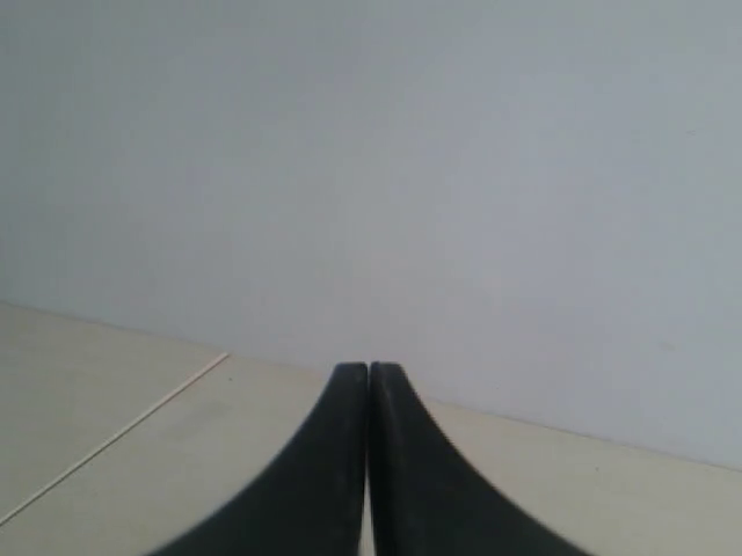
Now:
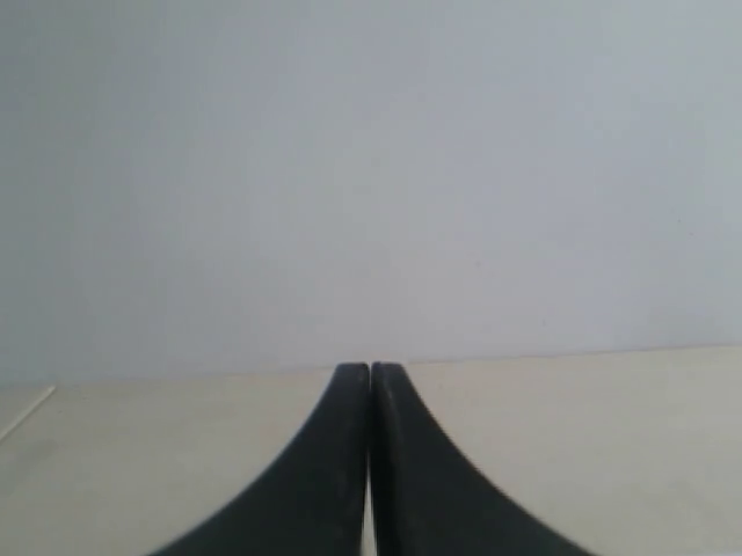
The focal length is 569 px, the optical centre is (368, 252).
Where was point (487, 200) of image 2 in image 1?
[697, 285]
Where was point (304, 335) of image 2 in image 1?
[460, 372]
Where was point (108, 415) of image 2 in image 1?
[268, 395]
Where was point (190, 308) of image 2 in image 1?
[360, 317]
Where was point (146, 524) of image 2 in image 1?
hidden
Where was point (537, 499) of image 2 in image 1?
out of view
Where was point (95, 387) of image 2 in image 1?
[260, 366]
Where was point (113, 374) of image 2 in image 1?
[277, 359]
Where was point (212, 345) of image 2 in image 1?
[370, 357]
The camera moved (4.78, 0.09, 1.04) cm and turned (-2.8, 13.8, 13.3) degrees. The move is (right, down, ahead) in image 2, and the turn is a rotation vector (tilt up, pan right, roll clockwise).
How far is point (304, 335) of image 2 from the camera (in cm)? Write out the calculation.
Same point in image 1: (460, 372)
Lens distortion: small
Corrected for the turn = (460, 372) rotated by (2.8, -13.8, -13.3) degrees = (344, 334)
Disparity in x = 344 − 304 = 40 px
Pixels from centre = 344 − 368 = -24 px
Depth = (focal length × move right − pixels from centre × move ahead) ÷ disparity = (569 × 4.78 − (-24) × 1.04) ÷ 40 = (2719.82 − (-24.96)) ÷ 40 = 2744.78 ÷ 40 = 68.6 cm
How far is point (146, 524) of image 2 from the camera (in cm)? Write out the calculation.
Same point in image 1: hidden, so can't triangulate
Depth by eye ≈ 46.6 cm
